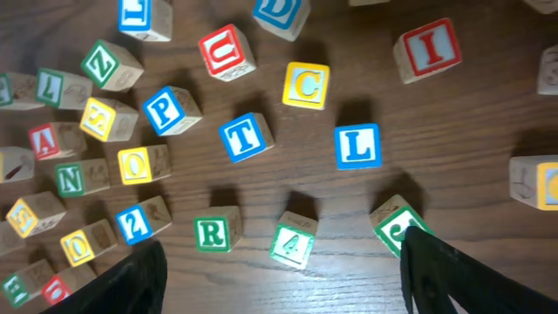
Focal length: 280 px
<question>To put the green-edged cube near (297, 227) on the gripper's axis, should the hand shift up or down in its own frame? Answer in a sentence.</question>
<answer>For pointing at the green-edged cube near (297, 227), the required vertical shift in the gripper's own frame is down.</answer>
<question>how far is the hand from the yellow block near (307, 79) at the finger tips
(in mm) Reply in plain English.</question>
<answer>Straight-line range from the fingertips to the yellow block near (307, 79): 138 mm.</answer>
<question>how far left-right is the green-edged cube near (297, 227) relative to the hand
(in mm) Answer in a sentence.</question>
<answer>Measured left/right from the fingertips, the green-edged cube near (297, 227) sits 16 mm to the right.</answer>
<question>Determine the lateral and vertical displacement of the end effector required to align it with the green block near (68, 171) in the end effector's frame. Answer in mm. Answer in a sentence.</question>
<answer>To center the green block near (68, 171) on the tool axis, the gripper moves 190 mm to the left and 48 mm down.</answer>
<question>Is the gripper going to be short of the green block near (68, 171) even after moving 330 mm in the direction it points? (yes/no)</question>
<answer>no</answer>
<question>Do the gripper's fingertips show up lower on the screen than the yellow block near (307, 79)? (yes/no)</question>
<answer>Yes.</answer>
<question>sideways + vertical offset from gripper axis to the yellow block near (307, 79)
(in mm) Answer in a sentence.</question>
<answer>In the end effector's frame, pointing the fingers straight at the yellow block near (307, 79) calls for a shift of 21 mm to the right and 37 mm up.</answer>
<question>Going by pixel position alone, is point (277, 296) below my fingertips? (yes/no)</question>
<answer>Yes.</answer>
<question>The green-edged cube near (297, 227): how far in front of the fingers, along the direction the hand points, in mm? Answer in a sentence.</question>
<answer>Depth-wise, along the approach, the green-edged cube near (297, 227) lies in front of the fingers by 103 mm.</answer>
